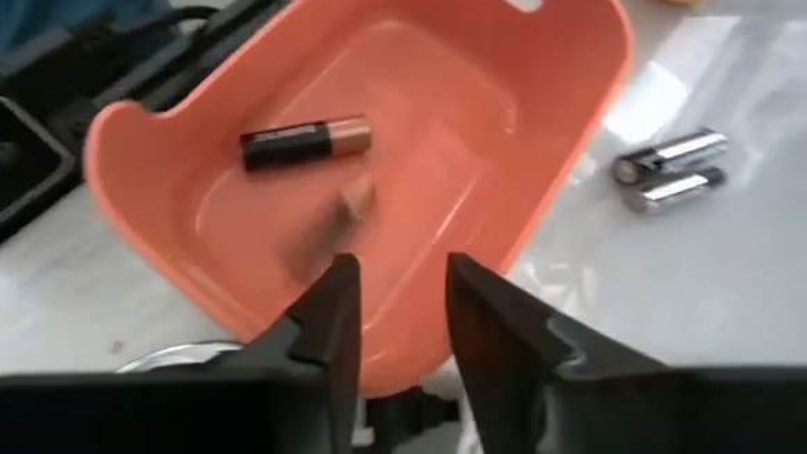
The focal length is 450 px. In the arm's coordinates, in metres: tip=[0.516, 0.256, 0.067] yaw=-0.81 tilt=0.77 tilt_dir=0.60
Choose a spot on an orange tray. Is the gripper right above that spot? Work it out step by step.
Orange tray: pixel (573, 82)
Going straight down, the gripper lands at: (373, 315)
Offset right in the picture: about 0.075 m
Offset up in the picture: about 0.086 m
Picture right, in the arm's axes = (cos(yaw), sin(yaw)) = (cos(-0.81), sin(-0.81)) = (0.689, -0.724)
Picture up, in the arm's axes = (-sin(yaw), cos(yaw)) = (0.724, 0.689)
Move = offset right * picture right + offset up * picture up = 0.075 * (0.689, -0.724) + 0.086 * (0.724, 0.689) = (0.114, 0.005) m
Goal = tip + move = (0.516, 0.256) + (0.114, 0.005) = (0.630, 0.261) m
Length of the move = sqrt(0.114^2 + 0.005^2) = 0.114 m
Lined up (within 0.02 m)? 0.114 >= 0.02, so no
